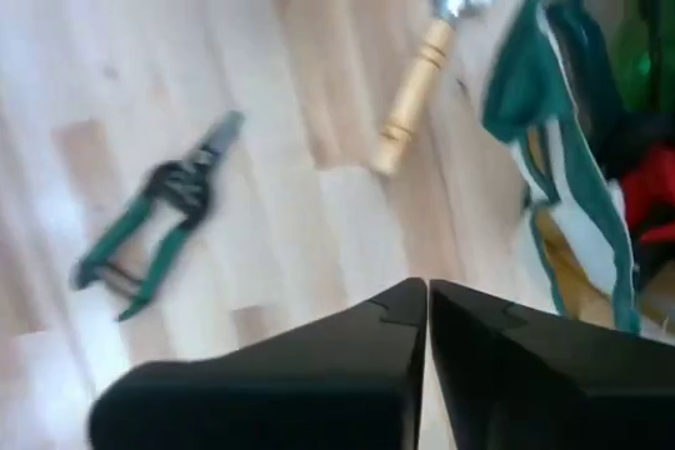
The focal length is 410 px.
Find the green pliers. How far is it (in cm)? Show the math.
Location: (179, 183)
Endpoints: (143, 188), (194, 230)
Span in pixels = √((194 - 143)² + (230 - 188)²) = 66 px
Real span ≈ 4.5 cm
Distance = focal length × real span / span in pixels = 410 × 4.5 / 66 = 28.0 cm
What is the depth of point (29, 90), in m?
0.278
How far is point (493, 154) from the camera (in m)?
0.254
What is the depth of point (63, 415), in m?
0.317
